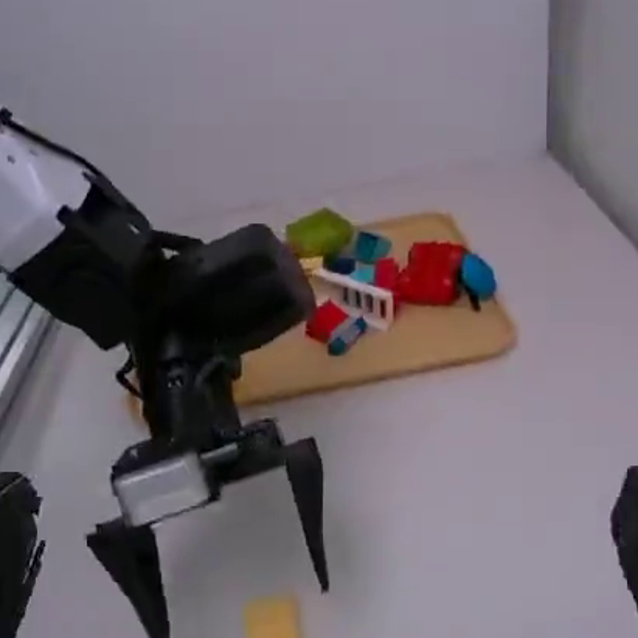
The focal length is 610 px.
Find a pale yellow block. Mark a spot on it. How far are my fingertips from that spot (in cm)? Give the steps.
Where the fingertips would meet: pixel (329, 503), depth ≈ 9.5 cm
Pale yellow block: pixel (269, 618), depth ≈ 40.7 cm
Forward = object depth - fingertip depth = 40.7 - 9.5 = 31.2 cm
Right of the fingertips ≈ -3.8 cm
Down from the fingertips ≈ 19.3 cm
Total distance = √(forward² + right² + down²) = √(31.2² + (-3.8)² + 19.3²) = 36.9 cm
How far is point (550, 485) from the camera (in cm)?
45.3
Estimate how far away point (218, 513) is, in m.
0.482
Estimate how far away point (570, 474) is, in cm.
45.7
